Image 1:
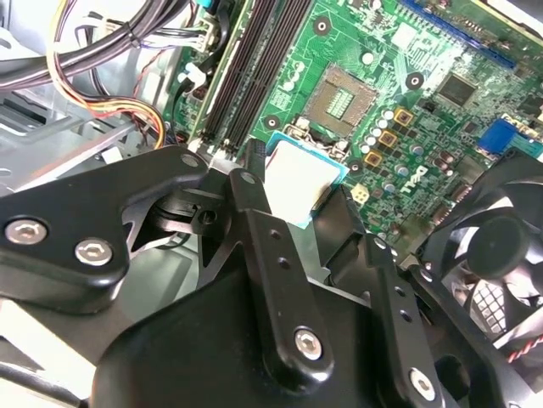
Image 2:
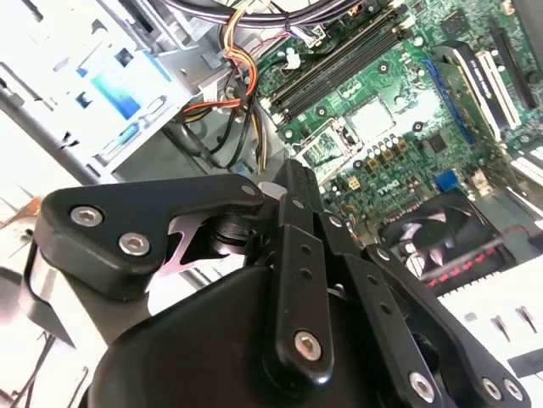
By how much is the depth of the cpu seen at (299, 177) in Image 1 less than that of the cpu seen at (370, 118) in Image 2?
0.203 m
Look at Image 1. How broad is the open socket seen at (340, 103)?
About 0.041 m
